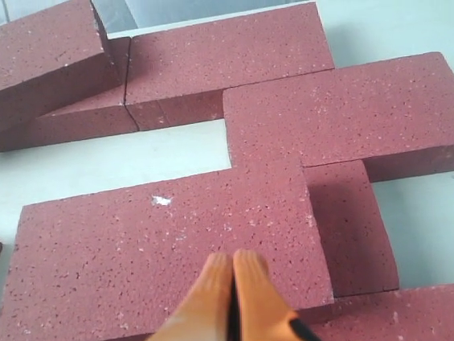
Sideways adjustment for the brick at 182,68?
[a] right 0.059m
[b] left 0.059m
b

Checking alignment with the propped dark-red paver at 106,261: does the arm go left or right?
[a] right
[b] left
b

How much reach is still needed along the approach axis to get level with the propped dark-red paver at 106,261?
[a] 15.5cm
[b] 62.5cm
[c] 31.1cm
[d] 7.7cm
a

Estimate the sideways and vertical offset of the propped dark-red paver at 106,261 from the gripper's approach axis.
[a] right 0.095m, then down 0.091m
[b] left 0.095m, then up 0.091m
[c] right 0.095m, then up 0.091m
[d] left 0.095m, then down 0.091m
d

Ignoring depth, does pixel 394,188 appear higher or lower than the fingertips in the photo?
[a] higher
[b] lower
a

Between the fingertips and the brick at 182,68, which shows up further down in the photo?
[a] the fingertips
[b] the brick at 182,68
a

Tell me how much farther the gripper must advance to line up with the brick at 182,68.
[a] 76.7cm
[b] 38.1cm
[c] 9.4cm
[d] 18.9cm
b

